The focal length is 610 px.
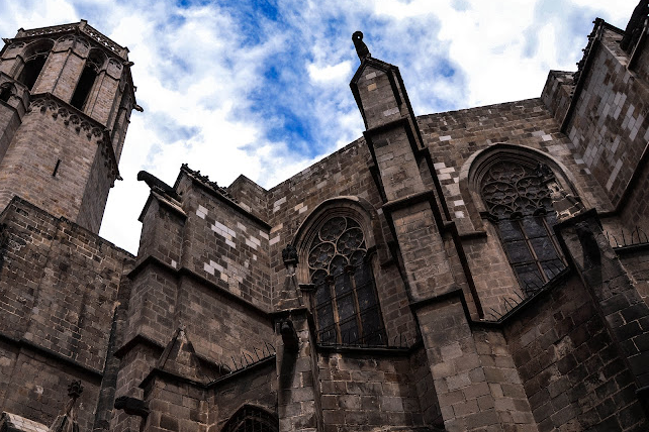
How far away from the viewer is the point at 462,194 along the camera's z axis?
11.1 m

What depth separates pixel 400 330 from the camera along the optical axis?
9.33 metres

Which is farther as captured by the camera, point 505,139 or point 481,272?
point 505,139

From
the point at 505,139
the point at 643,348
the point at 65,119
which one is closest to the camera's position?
the point at 643,348

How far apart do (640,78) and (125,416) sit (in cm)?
930

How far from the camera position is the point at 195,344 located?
914 cm

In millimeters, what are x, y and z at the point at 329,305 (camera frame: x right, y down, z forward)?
(77, 1620, 11125)

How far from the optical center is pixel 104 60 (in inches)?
1009

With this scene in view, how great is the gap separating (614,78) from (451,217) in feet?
12.0

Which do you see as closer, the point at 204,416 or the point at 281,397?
the point at 281,397

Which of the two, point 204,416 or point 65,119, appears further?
point 65,119

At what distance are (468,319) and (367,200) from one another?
5114 millimetres

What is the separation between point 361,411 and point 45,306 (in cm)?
706

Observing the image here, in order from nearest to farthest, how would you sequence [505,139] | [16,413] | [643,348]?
[643,348] < [16,413] < [505,139]

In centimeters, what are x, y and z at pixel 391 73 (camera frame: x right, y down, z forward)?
(118, -252, 1076)

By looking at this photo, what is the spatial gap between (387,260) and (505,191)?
9.09 ft

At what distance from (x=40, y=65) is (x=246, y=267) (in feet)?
59.6

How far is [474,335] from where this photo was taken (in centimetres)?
696

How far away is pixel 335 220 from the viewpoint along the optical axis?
1238 cm

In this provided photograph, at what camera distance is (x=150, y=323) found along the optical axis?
8805 millimetres

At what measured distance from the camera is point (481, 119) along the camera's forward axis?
12.6m

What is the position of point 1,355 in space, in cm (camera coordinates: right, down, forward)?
(-537, 233, 994)

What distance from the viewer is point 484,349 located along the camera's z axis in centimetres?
692
